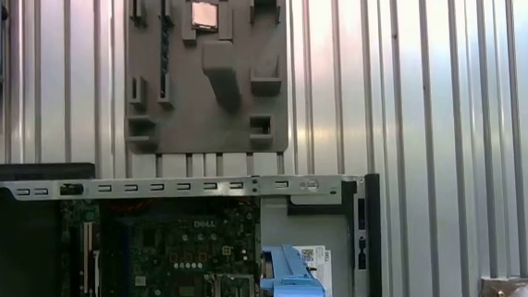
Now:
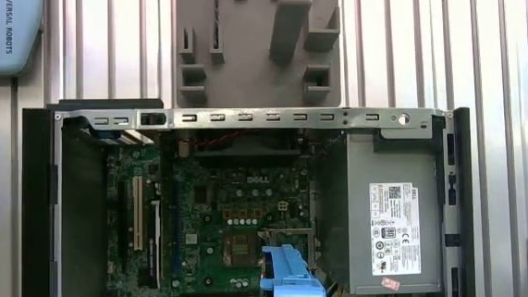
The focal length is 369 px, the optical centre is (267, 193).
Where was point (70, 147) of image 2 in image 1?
[5, 209]
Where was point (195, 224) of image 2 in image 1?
[144, 267]
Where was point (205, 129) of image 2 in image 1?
[119, 198]
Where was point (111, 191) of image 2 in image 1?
[65, 235]
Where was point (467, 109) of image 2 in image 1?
[377, 175]
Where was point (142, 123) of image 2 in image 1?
[62, 193]
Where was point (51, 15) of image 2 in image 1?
[11, 65]
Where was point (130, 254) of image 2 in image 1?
[82, 296]
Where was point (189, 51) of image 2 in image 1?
[137, 100]
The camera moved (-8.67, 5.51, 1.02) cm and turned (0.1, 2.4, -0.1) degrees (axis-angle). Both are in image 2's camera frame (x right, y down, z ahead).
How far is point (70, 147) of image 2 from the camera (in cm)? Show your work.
Match in image 1: (5, 209)
Lens distortion: small
Corrected for the turn = (5, 209) rotated by (-0.1, -2.4, 0.1) degrees = (-19, 210)
Disparity in x = -19 - 70 = -89 px
Pixels from centre = -19 - 267 = -286 px
Depth = (focal length * move right - pixels from centre * move ahead) / disparity = (369 * (-8.67) - (-286) * 1.02) / (-89) = (-3199.23 - (-291.72)) / (-89) = -2907.51 / (-89) = 32.7 cm
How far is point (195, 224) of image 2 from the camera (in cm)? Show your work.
Match in image 1: (144, 267)
Lens distortion: small
Corrected for the turn = (144, 267) rotated by (-0.1, -2.4, 0.1) degrees = (126, 269)
Disparity in x = 126 - 195 = -69 px
Pixels from centre = 126 - 267 = -141 px
Depth = (focal length * move right - pixels from centre * move ahead) / disparity = (369 * (-8.67) - (-141) * 1.02) / (-69) = (-3199.23 - (-143.82)) / (-69) = -3055.41 / (-69) = 44.3 cm
